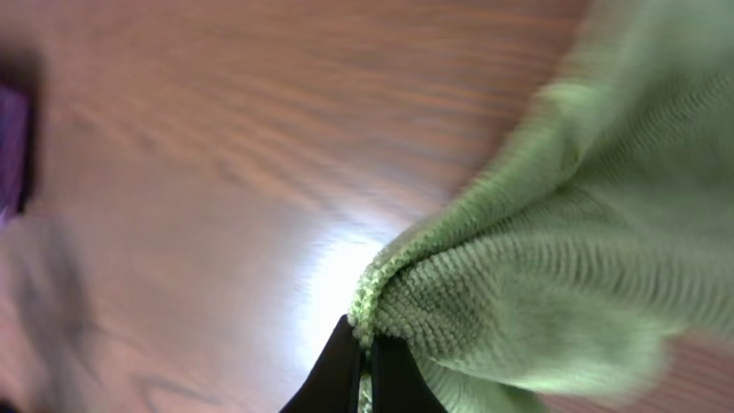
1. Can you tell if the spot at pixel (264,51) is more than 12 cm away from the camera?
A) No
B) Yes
B
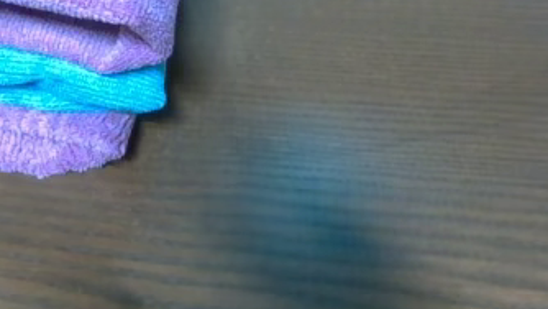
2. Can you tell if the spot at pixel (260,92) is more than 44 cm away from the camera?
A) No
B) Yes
A
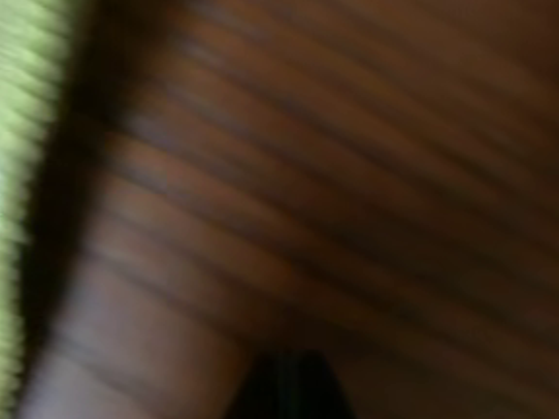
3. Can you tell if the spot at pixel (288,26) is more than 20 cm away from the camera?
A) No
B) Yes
A
